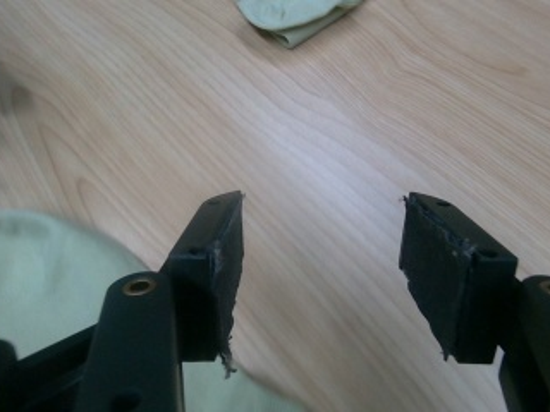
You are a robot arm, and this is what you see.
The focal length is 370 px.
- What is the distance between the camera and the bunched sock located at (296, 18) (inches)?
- Around 8.6 in.
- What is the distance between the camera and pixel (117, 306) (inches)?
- Around 2.6 in.
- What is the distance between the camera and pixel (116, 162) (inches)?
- Around 8.1 in.
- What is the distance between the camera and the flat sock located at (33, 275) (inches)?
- Around 7.0 in.
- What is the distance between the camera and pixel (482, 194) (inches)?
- Around 7.0 in.
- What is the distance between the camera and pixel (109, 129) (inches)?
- Around 8.5 in.
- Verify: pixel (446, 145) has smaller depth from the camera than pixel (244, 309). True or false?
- False.
